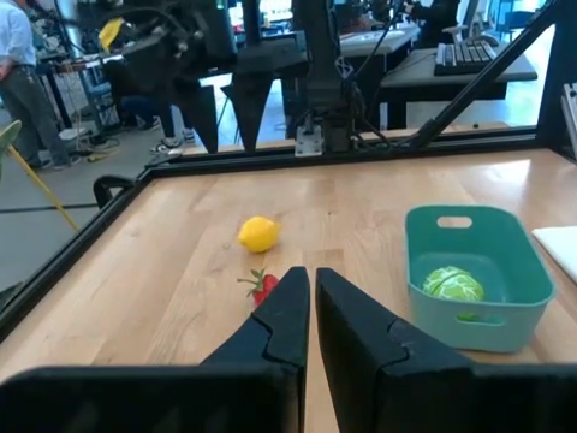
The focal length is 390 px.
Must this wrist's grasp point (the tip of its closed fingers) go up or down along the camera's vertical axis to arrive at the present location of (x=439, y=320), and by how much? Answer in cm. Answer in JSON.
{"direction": "down", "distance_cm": 6.1}

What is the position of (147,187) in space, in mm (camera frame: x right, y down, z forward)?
(-259, -54, 708)

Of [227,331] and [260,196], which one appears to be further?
[260,196]

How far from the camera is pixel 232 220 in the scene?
0.56 m

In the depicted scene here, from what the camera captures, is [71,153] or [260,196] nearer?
[260,196]

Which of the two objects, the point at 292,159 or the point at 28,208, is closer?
the point at 292,159

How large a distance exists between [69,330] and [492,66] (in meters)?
0.70

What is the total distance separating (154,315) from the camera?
1.285 ft

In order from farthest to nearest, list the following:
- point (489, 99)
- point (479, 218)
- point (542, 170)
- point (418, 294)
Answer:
1. point (489, 99)
2. point (542, 170)
3. point (479, 218)
4. point (418, 294)

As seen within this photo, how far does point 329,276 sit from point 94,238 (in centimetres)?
53.1

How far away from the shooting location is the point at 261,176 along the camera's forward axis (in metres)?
0.70

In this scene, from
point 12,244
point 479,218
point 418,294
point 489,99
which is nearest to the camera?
point 418,294

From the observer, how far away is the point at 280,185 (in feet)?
2.13

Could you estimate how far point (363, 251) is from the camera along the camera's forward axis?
0.46 m

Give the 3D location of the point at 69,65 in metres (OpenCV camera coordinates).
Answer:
(-1.997, -1.372, 3.474)

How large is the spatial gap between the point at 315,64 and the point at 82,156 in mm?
3620

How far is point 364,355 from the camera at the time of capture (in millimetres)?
66

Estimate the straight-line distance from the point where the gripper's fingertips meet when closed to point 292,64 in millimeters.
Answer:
289

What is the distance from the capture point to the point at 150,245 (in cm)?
51.8

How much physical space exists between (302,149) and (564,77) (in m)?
0.44

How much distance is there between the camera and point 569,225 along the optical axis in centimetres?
45.9

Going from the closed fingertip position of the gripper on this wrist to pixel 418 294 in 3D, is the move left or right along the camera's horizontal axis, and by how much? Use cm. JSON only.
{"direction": "right", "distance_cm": 9.5}

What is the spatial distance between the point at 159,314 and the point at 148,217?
24.4 cm

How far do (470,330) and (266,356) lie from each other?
28.7 centimetres

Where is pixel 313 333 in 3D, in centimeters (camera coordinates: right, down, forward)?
(2.2, 10.5, 34.8)

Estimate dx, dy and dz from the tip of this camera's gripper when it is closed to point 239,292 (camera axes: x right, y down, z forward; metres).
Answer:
(-0.059, 0.061, 0.303)

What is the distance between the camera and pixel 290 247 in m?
0.48
